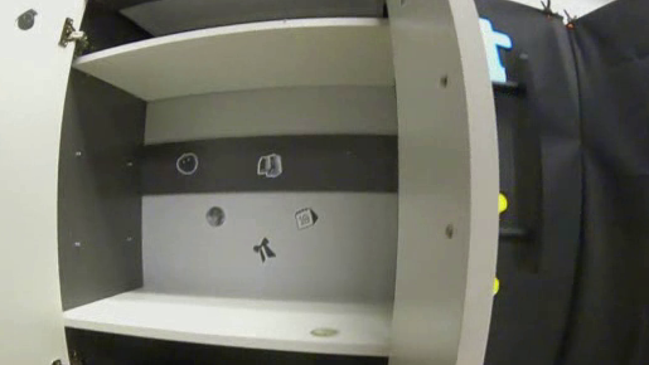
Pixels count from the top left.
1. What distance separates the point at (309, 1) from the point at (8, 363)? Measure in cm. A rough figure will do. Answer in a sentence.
The 3D distance between the point at (309, 1) and the point at (8, 363) comes to 80 centimetres.
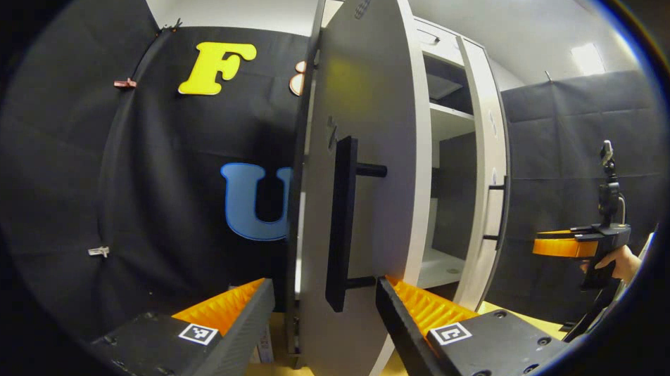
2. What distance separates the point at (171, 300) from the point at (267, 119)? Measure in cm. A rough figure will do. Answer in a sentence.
The 3D distance between the point at (171, 300) and the point at (267, 119) comes to 91 centimetres.
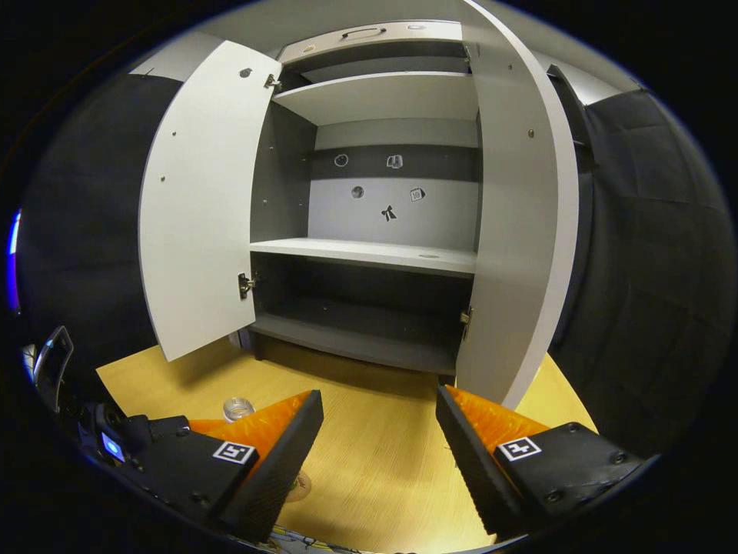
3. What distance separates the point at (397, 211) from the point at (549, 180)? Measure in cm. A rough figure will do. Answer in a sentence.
The 3D distance between the point at (397, 211) and the point at (549, 180) comes to 52 centimetres.
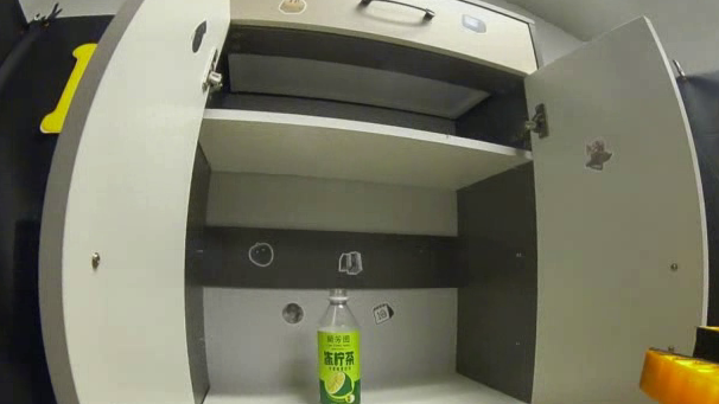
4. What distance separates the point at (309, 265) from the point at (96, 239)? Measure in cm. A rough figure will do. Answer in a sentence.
The 3D distance between the point at (309, 265) and the point at (96, 239) comes to 53 centimetres.
